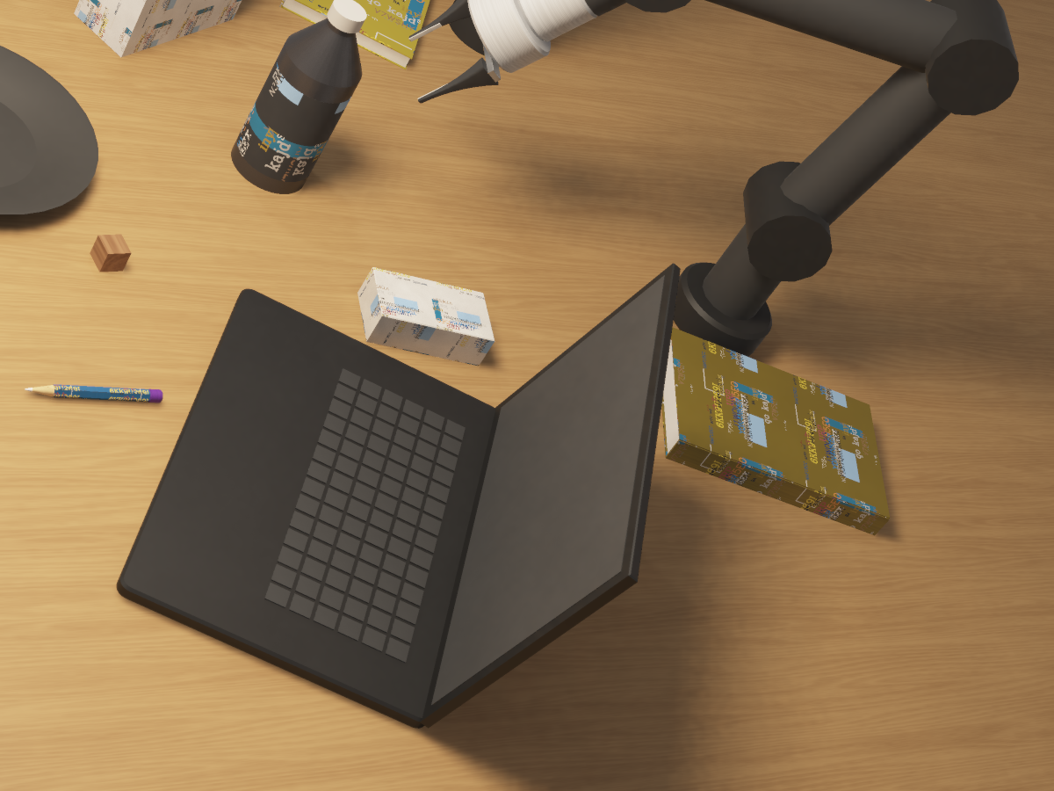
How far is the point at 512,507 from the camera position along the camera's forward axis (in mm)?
1508

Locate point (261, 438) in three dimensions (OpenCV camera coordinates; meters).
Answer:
(-0.201, 0.032, 1.517)

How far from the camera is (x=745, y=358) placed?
1.868 meters

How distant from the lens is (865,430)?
74.05 inches

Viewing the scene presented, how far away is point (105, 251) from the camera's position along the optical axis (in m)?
1.564

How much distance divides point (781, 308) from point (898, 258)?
0.241m

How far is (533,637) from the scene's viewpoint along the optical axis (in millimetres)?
1342

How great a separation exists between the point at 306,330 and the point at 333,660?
0.328 m

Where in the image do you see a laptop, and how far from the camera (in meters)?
(402, 504), 1.538 meters

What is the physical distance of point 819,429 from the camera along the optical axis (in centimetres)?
184.7

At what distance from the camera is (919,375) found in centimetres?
203.8

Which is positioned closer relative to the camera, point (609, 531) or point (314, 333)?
point (609, 531)

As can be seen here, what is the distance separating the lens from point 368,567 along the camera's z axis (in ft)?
4.846

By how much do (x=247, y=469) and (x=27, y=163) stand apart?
0.334 m

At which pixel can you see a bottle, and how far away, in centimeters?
[301,102], 167.9 centimeters

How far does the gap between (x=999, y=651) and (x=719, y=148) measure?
653 millimetres

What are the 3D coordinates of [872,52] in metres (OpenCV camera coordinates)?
(0.292, -0.290, 1.694)

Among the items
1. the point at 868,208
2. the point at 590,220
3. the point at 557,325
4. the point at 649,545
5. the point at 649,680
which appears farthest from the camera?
the point at 868,208

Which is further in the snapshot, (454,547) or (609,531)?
(454,547)
